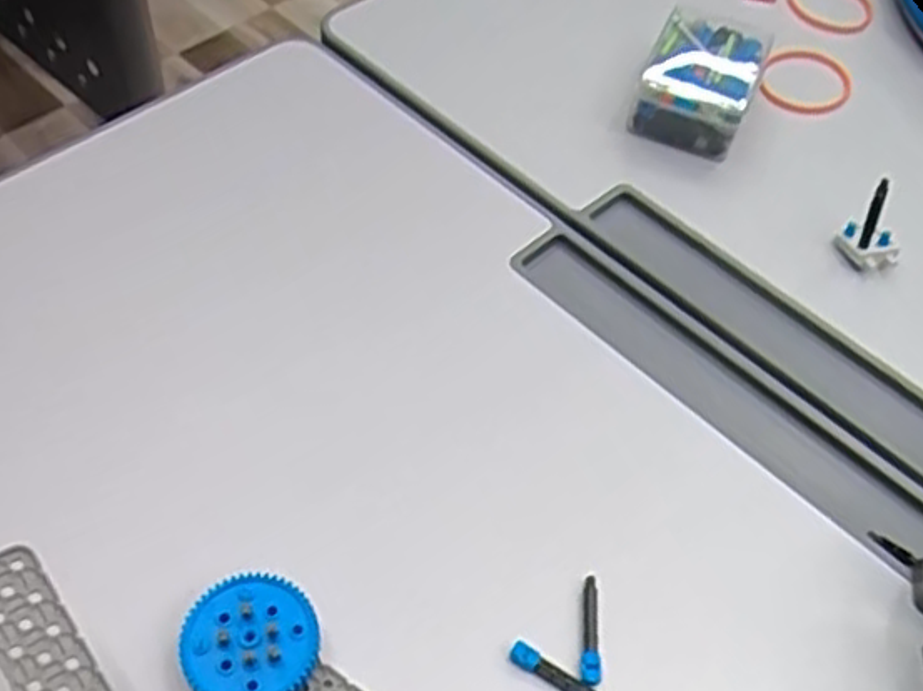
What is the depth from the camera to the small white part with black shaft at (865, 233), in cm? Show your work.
Opposite edges: (883, 176), (883, 269)
Actual size across the view ≈ 4.9 cm
Size in the image = 269 - 176 = 93 px
Focal length ≈ 980 px
Depth = focal length * actual size / size in the image = 980 * 4.9 / 93 = 51.6 cm
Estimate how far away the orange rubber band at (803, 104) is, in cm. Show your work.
Opposite edges: (760, 83), (853, 83)
Actual size across the view ≈ 5.8 cm
Size in the image = 853 - 760 = 93 px
Depth = focal length * actual size / size in the image = 980 * 5.8 / 93 = 61.1 cm
